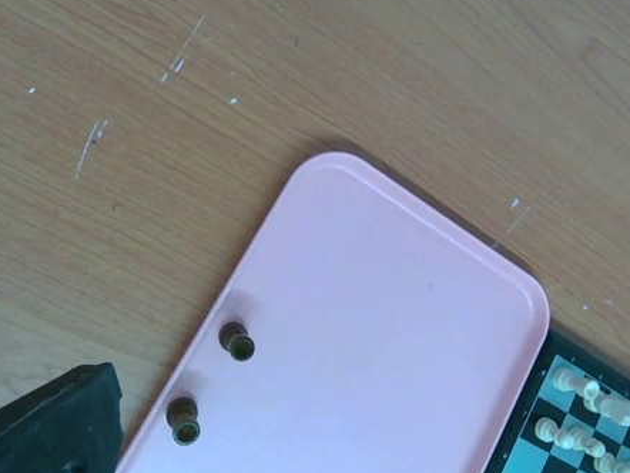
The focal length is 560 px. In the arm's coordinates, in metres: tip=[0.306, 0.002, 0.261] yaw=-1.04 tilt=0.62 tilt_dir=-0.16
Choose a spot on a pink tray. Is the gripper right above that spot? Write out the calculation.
Pink tray: at (396, 331)
Going straight down, the gripper lands at: (200, 269)
Offset right in the picture: about 0.125 m
Offset up in the picture: about -0.046 m
Picture right, in the arm's axes = (cos(yaw), sin(yaw)) = (cos(-1.04), sin(-1.04)) = (0.506, -0.862)
Picture up, in the arm's axes = (-sin(yaw), cos(yaw)) = (0.862, 0.506)
Move = offset right * picture right + offset up * picture up = 0.125 * (0.506, -0.862) + (-0.046) * (0.862, 0.506) = (0.024, -0.131) m
Goal = tip + move = (0.306, 0.002) + (0.024, -0.131) = (0.330, -0.129) m
Distance to move = sqrt(0.024^2 + (-0.131)^2) = 0.133 m
Lined up (within 0.02 m)? 0.133 >= 0.02, so no
